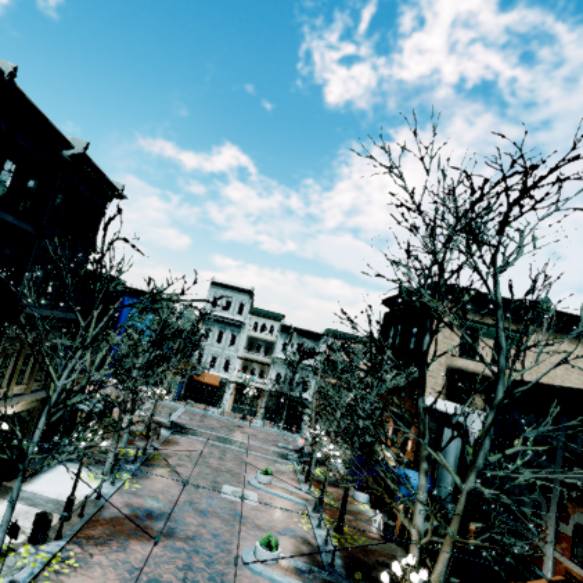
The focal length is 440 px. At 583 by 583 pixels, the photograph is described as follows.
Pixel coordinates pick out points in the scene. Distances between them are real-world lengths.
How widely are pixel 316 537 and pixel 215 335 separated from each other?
32578 mm

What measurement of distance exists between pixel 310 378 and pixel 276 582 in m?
35.1

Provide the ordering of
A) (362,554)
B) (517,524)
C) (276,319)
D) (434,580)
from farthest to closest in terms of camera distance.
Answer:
(276,319), (362,554), (517,524), (434,580)

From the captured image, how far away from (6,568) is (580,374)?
2779 centimetres

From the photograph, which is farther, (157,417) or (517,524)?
(157,417)

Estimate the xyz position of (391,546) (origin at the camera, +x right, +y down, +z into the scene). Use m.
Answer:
(4.93, 12.94, 24.04)

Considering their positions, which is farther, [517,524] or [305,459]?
[305,459]

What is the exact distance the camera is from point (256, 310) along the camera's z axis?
174 ft

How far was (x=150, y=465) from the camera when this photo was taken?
2622cm

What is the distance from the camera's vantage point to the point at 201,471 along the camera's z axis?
27.8 meters

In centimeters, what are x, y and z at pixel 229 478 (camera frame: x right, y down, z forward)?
(-401, 1151, 2800)

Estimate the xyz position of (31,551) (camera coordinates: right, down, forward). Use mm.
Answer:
(-8586, 8509, 14461)

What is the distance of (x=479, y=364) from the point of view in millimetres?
25697

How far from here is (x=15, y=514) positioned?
16.4 metres

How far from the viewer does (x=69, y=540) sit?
52.4 ft

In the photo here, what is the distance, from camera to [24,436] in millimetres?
20150

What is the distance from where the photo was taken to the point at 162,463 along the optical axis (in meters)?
27.3

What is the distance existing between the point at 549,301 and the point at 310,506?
17.6m

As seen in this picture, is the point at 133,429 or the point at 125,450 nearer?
the point at 125,450

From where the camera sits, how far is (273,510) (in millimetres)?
24767

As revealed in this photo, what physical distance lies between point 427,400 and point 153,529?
14.7 m

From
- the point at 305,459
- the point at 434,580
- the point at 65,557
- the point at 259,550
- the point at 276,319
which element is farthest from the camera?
the point at 276,319

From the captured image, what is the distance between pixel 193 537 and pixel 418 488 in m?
10.0
